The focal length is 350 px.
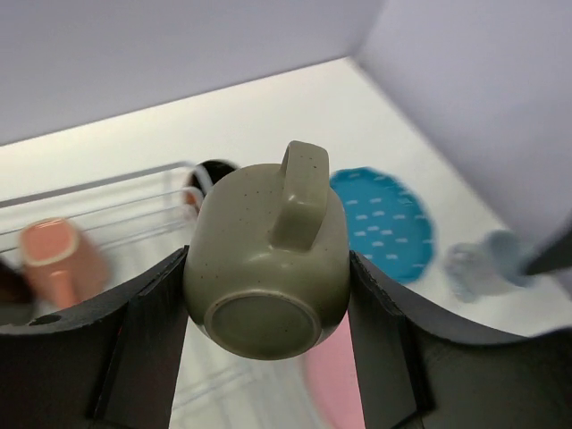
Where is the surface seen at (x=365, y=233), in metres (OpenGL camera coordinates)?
(0.120, -0.025, -0.516)

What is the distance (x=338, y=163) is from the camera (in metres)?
0.581

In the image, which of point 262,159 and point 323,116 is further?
point 323,116

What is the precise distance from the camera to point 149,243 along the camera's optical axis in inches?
16.85

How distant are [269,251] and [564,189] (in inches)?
26.27

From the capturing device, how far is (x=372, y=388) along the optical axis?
0.102 metres

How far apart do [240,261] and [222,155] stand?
1.434 feet

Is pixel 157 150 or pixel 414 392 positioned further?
pixel 157 150

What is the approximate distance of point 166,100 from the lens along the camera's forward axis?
1.741 feet

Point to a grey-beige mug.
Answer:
(258,223)

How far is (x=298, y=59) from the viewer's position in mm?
646

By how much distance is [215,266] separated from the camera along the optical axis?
107mm

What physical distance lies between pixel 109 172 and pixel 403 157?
483 mm

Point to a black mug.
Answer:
(209, 174)

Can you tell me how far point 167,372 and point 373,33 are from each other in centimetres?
78.0

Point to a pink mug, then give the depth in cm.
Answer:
[54, 256], 28.5 cm

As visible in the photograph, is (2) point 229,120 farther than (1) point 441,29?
No

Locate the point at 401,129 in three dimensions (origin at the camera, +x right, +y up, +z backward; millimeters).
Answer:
(226, 169, -673)

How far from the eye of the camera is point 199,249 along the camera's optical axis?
0.375 ft

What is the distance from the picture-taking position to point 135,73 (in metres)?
0.456
